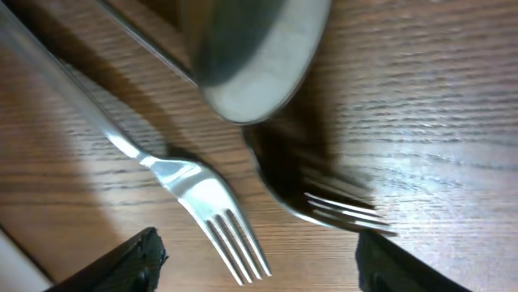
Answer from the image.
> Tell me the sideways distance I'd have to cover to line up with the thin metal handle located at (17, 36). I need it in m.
left by 0.084 meters
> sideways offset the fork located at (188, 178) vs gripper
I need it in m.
left by 0.030 meters
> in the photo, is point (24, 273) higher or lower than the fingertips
lower
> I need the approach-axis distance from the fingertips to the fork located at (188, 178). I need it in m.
~0.026 meters
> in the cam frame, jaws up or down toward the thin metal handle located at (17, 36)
up
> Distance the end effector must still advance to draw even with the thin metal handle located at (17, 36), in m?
~0.026 meters
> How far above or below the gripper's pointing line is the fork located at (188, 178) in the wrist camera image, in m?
up by 0.011 meters
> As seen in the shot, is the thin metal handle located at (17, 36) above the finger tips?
yes
